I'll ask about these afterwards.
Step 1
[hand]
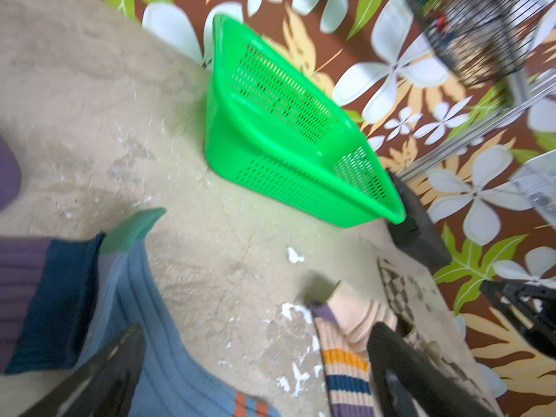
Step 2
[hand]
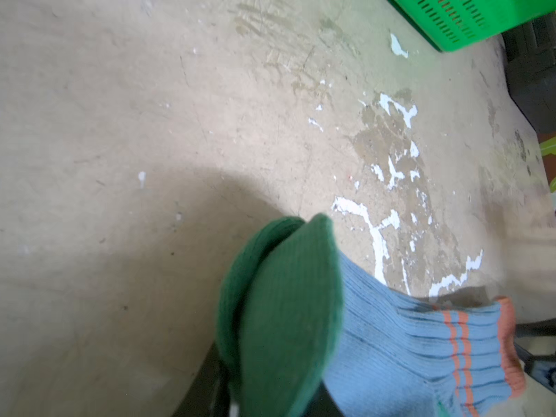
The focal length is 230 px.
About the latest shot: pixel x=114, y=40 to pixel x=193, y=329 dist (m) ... 0.112
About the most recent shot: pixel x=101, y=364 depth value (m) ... 0.072
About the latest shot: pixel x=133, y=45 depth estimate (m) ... 0.092
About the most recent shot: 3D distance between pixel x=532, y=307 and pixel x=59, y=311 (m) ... 0.488
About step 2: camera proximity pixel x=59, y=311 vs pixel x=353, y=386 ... pixel x=59, y=311
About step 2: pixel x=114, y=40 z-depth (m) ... 0.088
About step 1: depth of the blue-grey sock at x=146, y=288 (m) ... 0.168
